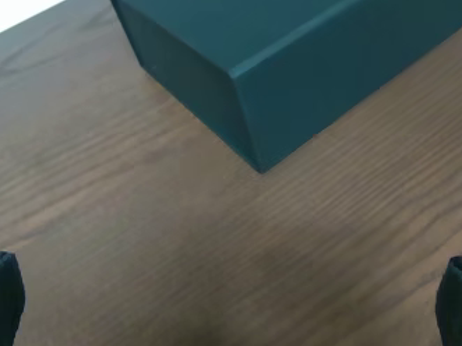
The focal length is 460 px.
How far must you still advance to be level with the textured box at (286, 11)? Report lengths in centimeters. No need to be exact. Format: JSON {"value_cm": 19}
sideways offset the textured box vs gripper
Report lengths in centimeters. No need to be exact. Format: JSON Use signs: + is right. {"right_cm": 4}
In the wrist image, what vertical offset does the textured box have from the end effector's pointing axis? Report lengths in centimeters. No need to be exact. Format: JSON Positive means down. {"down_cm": -1}
